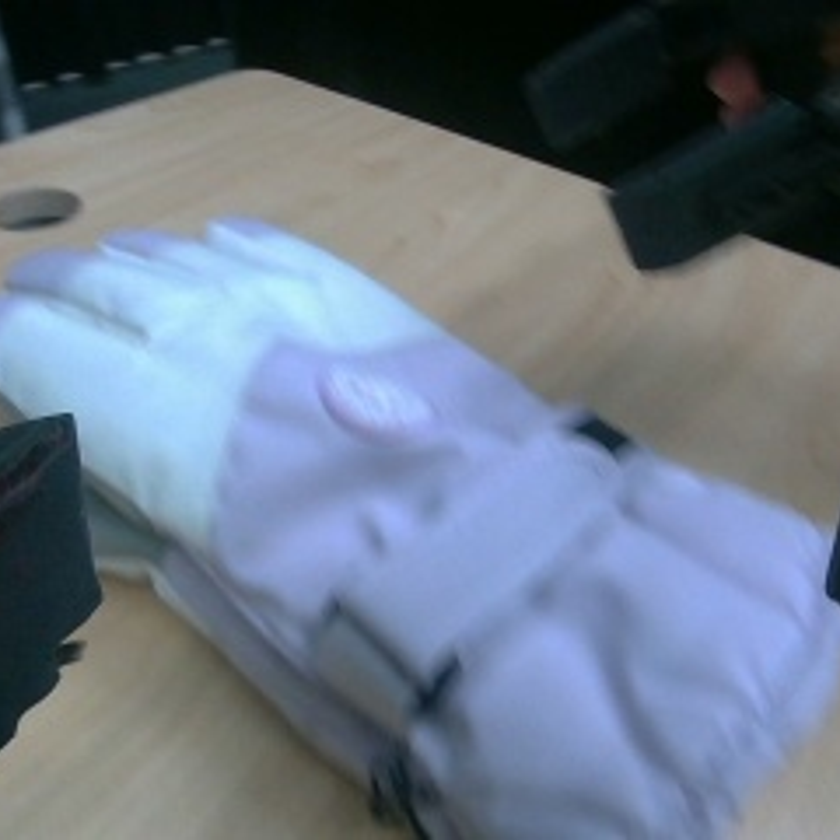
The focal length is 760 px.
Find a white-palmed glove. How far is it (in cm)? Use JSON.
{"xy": [519, 610], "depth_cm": 15.7}
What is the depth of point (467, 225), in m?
0.417
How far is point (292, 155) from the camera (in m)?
0.473
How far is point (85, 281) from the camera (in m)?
0.222
